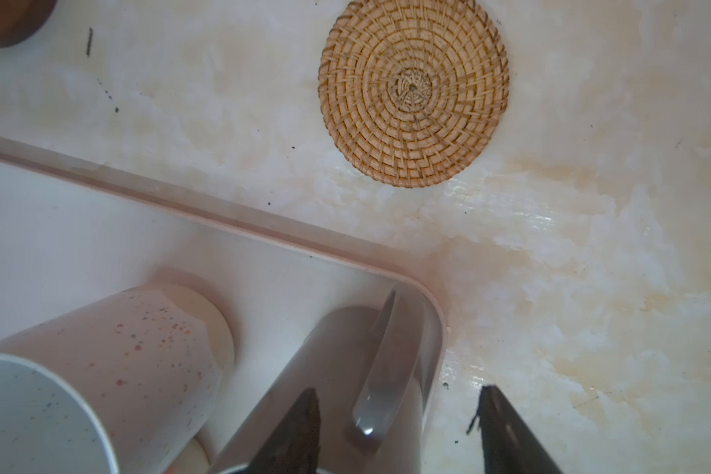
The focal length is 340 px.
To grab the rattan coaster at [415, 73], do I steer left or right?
right
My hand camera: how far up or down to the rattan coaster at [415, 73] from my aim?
6.8 cm up
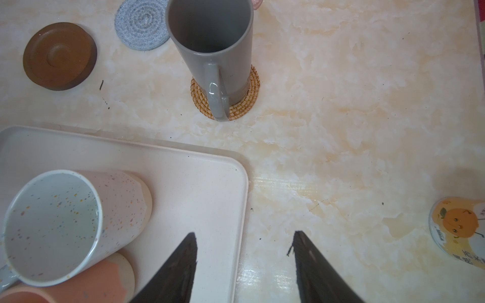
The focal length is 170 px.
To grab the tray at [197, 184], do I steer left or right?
left
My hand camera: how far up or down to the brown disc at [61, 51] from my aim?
8.9 cm up
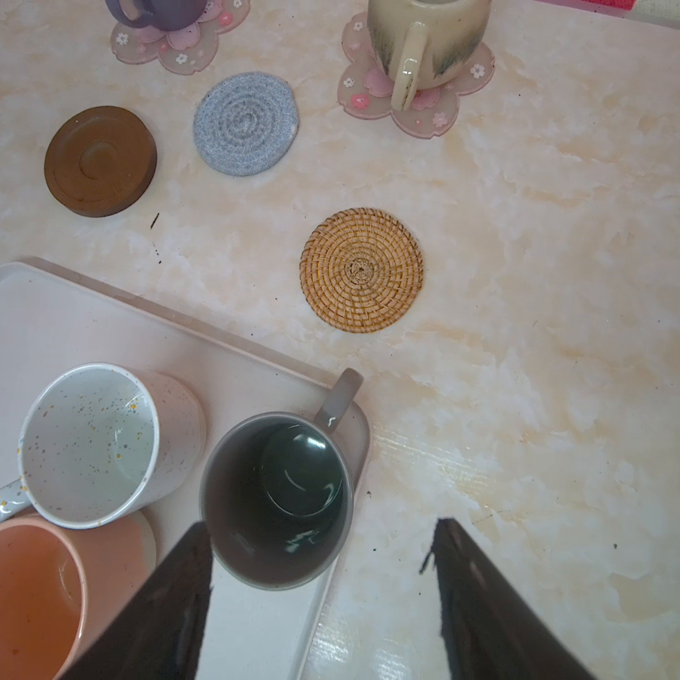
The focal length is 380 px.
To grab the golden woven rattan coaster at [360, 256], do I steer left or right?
right
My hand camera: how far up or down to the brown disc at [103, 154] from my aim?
5.7 cm up
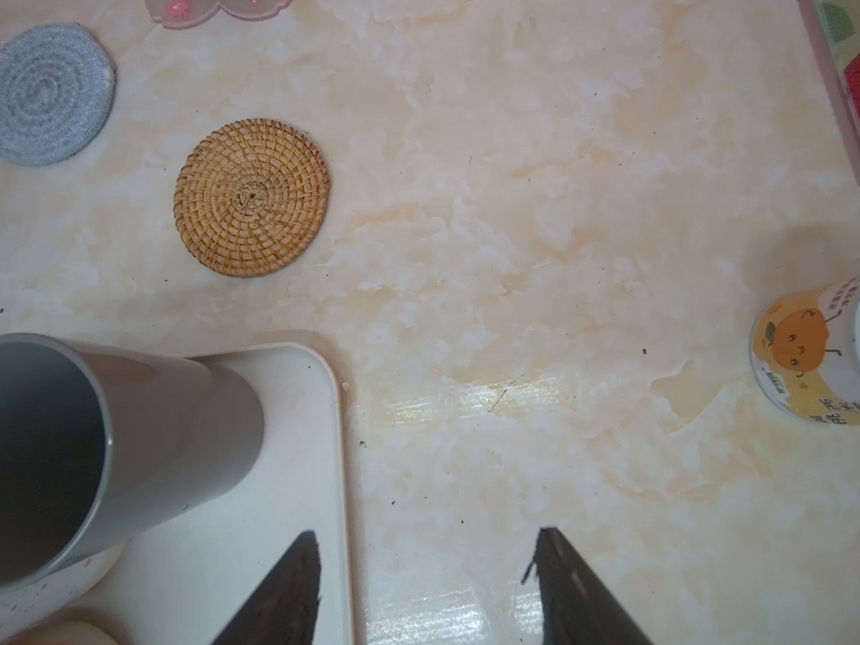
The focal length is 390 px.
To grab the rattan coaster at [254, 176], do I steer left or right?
left
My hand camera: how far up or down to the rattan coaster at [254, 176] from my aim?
5.5 cm up
